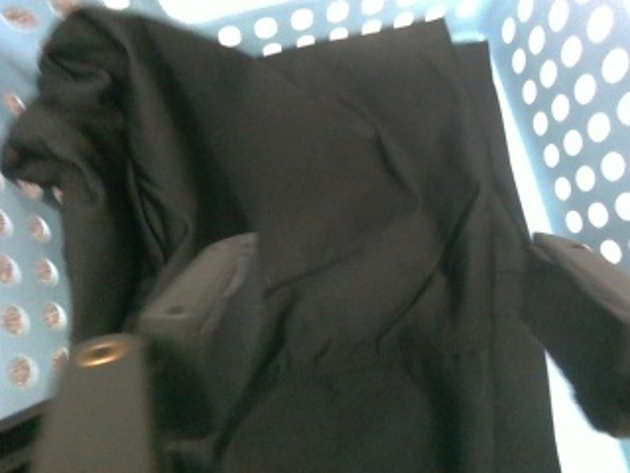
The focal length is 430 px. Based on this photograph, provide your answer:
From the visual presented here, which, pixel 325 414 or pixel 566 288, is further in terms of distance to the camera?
pixel 325 414

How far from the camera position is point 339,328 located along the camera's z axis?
20.6 cm

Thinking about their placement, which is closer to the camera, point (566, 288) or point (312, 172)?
point (566, 288)

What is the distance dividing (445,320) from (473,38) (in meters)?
0.15

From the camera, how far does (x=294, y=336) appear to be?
20.8 centimetres

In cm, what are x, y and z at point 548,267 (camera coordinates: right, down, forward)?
(4.7, 0.6, 8.3)

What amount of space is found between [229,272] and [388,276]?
13.4cm

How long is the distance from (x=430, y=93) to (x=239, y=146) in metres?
0.10

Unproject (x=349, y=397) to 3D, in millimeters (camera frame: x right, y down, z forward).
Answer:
(17, 77, 205)

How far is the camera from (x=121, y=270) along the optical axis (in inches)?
8.36

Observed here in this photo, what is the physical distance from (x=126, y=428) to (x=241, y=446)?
0.17m

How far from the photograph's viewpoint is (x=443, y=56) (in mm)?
218

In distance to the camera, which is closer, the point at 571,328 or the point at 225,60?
the point at 571,328

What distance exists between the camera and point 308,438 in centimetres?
20.2

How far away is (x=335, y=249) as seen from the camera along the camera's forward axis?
8.43 inches

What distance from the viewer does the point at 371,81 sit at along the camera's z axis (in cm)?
22.5

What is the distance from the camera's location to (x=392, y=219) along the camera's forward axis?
216mm

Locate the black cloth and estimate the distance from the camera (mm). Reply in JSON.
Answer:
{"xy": [345, 198], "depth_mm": 219}

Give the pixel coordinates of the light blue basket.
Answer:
(623,148)
